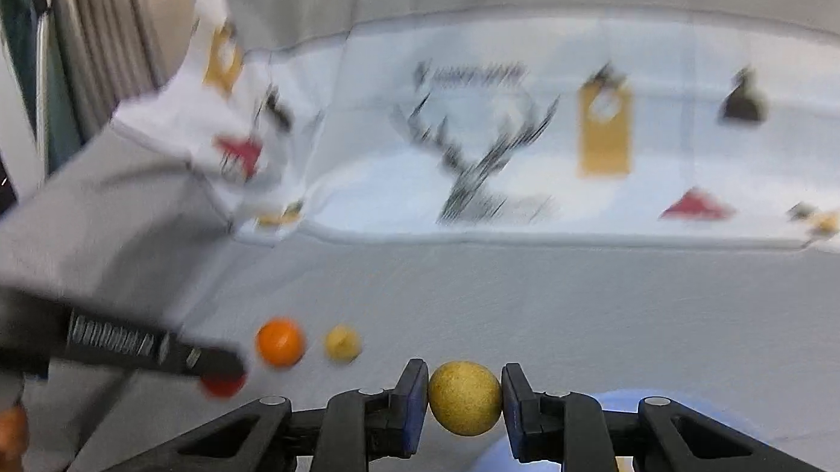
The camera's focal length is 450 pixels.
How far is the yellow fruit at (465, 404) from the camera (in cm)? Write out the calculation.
True size ≈ 2.2 cm
Opposite edges: (465, 361), (465, 435)
Size in pixels = 435 - 361 = 74 px
Distance = focal length × true size / size in pixels = 450 × 2.2 / 74 = 13.4 cm
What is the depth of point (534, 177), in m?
0.508
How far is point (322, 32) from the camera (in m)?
0.492
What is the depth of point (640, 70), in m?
0.446
